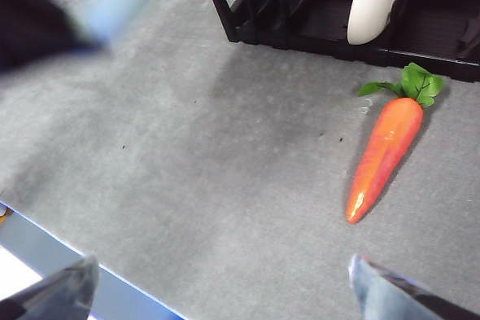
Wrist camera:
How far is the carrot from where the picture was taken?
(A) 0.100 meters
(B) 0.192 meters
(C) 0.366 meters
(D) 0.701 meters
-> (C) 0.366 meters
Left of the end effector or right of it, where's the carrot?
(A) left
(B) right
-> (B) right
